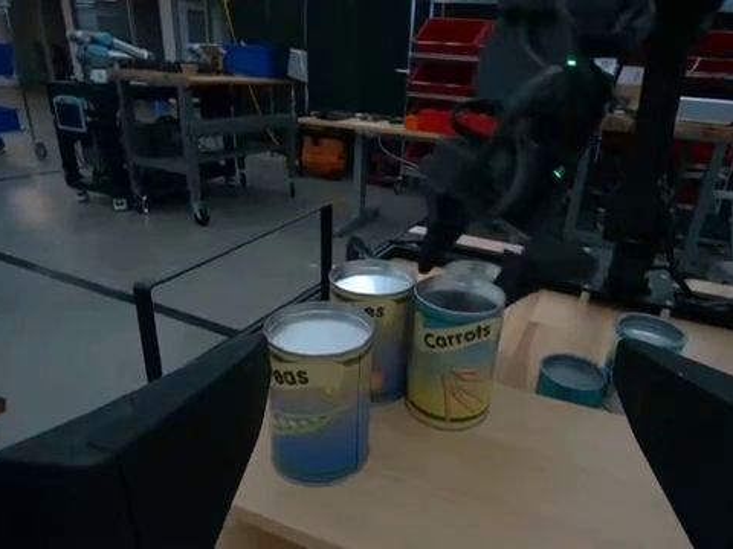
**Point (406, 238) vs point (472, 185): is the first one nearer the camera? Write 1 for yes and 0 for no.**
0

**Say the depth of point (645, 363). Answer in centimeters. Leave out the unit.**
9.2

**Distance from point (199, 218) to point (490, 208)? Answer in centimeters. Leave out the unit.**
357.2

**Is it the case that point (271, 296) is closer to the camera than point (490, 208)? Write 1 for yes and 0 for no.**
0

